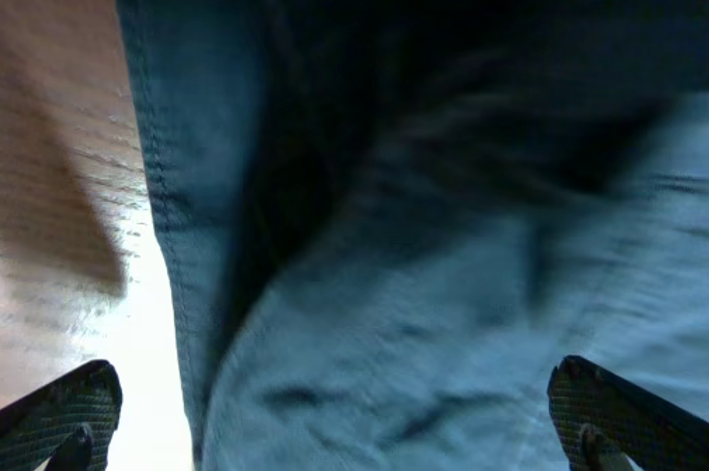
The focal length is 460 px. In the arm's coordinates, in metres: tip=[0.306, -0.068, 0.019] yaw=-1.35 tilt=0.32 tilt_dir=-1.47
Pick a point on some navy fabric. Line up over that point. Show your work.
Navy fabric: at (391, 292)
Spot straight below the gripper: (297, 297)
Error right in the picture ≈ 0.027 m
Error up in the picture ≈ -0.005 m
Picture right, in the arm's axes = (cos(yaw), sin(yaw)) = (cos(-1.35), sin(-1.35)) = (0.219, -0.976)
Picture up, in the arm's axes = (-sin(yaw), cos(yaw)) = (0.976, 0.219)
Move = error right * picture right + error up * picture up = 0.027 * (0.219, -0.976) + (-0.005) * (0.976, 0.219) = (0.001, -0.027) m
New position = tip + move = (0.306, -0.068) + (0.001, -0.027) = (0.307, -0.095) m
Distance to move = sqrt(0.001^2 + (-0.027)^2) = 0.027 m
Lined up before the move (within 0.02 m)? 0.027 >= 0.02, so no
